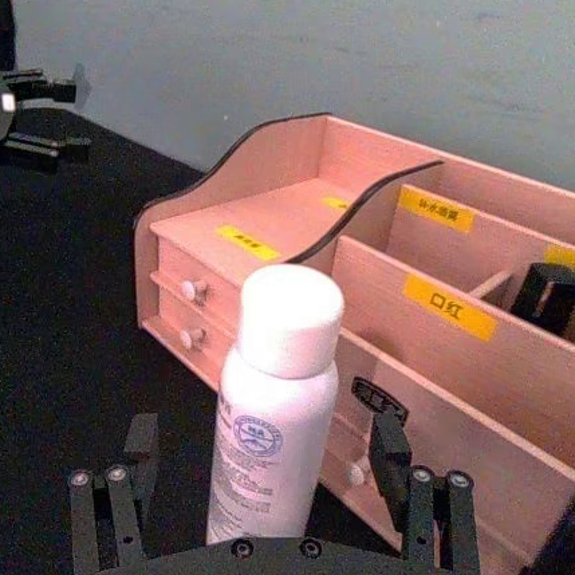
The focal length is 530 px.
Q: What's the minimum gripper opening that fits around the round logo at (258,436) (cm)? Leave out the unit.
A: 1.8
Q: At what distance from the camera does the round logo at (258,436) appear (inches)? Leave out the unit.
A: 7.2
